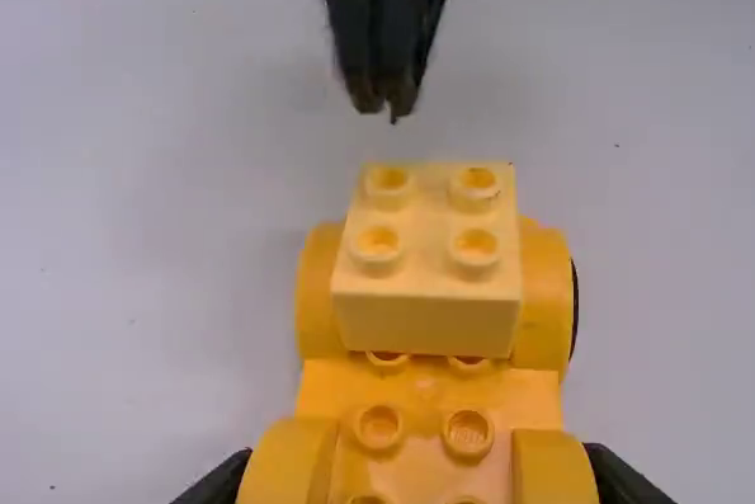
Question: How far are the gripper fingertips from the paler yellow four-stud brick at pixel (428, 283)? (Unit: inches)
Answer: 1.5 inches

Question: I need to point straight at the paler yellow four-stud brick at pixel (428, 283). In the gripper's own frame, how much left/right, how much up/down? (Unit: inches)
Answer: 0.1 inches right; 1.5 inches up

